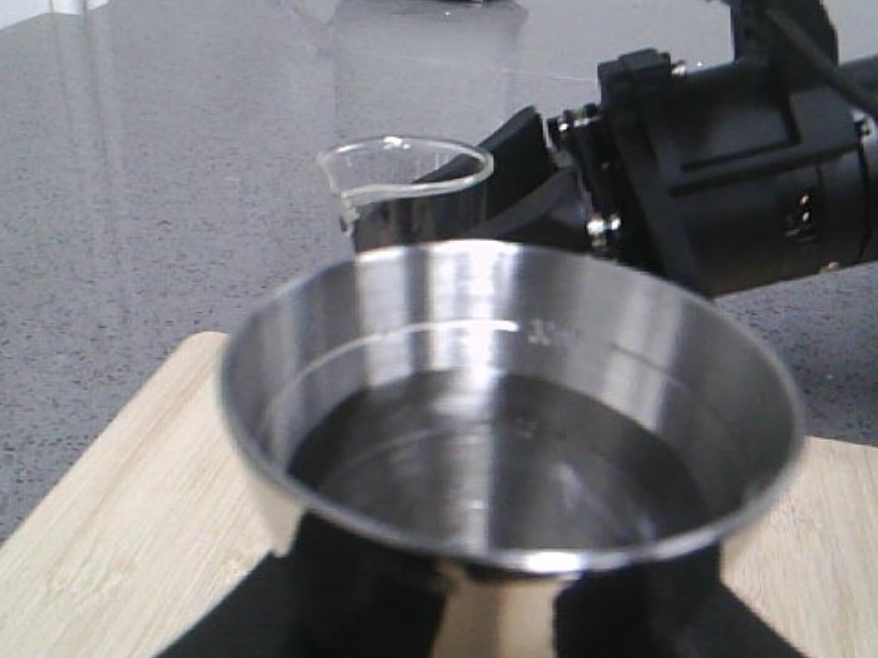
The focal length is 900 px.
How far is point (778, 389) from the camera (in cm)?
7.6
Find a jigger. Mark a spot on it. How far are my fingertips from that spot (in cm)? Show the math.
Where the fingertips would meet: at (476, 538), depth ≈ 11.6 cm
Jigger: at (505, 445), depth ≈ 9.6 cm
Ahead = object depth - fingertip depth = 9.6 - 11.6 = -2.0 cm
Right of the fingertips ≈ 0.3 cm
Down from the fingertips ≈ -1.6 cm
Total distance = √(ahead² + right² + down²) = √((-2.0)² + 0.3² + (-1.6)²) = 2.6 cm
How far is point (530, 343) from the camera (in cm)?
9.3
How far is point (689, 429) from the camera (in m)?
0.087
